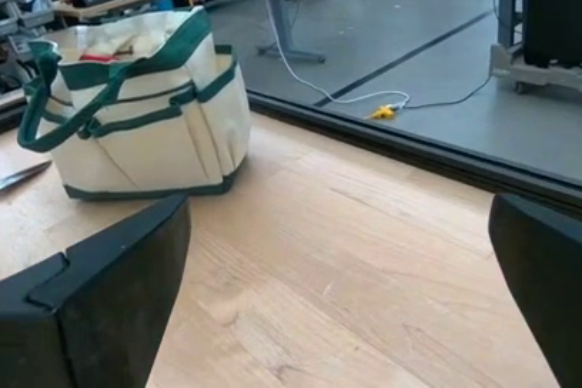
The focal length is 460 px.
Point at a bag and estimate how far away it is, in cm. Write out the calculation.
Location: (137, 119)
Edge pixels: (24, 113), (246, 97)
Apparent size = sqrt((246 - 24)**2 + (113 - 97)**2) = 223 px
Actual size ~ 17.7 cm
Depth = focal length * actual size / apparent size = 460 * 17.7 / 223 = 36.5 cm
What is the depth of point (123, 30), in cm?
46.9
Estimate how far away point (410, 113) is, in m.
2.319
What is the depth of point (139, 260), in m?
0.080
